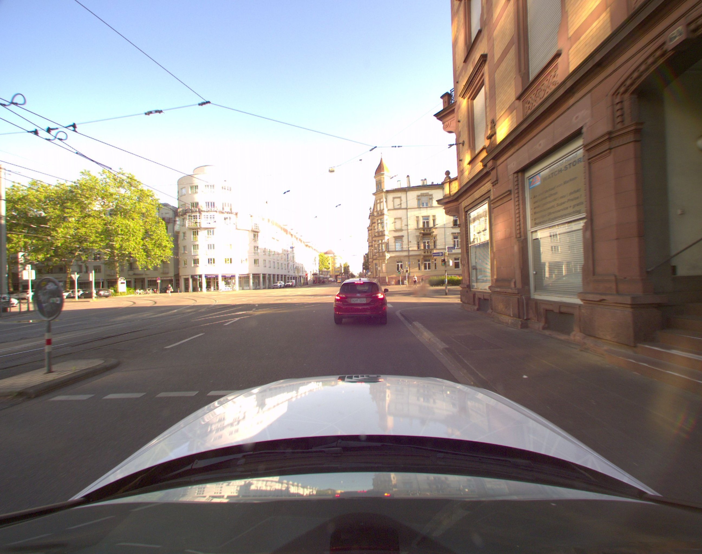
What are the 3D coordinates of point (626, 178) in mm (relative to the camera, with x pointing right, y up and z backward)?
(4133, 1457, -4010)

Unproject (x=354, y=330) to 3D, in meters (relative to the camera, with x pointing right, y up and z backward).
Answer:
(-0.03, -1.57, -7.59)

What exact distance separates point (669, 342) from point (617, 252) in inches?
54.5

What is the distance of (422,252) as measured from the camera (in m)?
47.6

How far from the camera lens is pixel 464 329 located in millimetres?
6702

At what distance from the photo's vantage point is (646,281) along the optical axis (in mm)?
3970

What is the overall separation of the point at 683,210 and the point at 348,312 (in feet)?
22.4

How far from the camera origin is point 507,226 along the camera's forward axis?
23.0 feet

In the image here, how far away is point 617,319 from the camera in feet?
13.1

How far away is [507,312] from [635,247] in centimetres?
338

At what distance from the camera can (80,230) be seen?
40.6 m

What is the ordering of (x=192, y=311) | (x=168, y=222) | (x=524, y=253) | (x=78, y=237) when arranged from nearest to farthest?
(x=524, y=253)
(x=192, y=311)
(x=78, y=237)
(x=168, y=222)

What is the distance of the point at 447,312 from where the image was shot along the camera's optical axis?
32.3 feet

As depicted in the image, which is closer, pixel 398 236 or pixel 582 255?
pixel 582 255

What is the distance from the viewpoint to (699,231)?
4.08 m

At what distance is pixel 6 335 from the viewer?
8775 mm

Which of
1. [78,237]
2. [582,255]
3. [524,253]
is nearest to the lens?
[582,255]

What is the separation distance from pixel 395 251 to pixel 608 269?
45.4 metres

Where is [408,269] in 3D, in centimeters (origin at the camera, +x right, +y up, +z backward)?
(803, 93, -3986)

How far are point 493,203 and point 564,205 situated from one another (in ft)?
7.80

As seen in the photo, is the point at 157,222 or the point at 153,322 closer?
the point at 153,322

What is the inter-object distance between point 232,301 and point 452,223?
132ft

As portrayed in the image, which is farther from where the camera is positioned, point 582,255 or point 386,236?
point 386,236
